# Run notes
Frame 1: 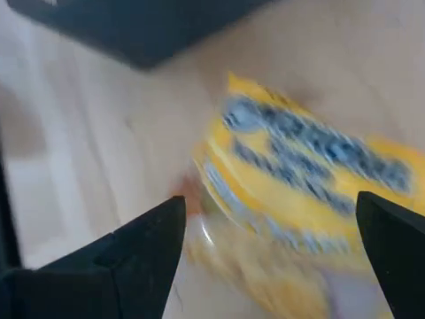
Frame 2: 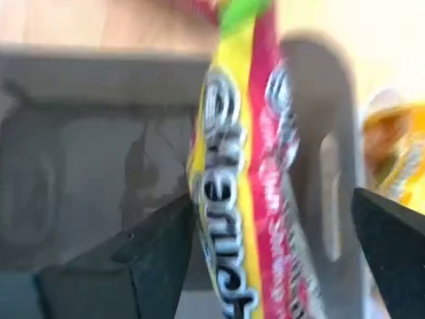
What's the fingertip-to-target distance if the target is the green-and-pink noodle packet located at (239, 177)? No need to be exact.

0.03 m.

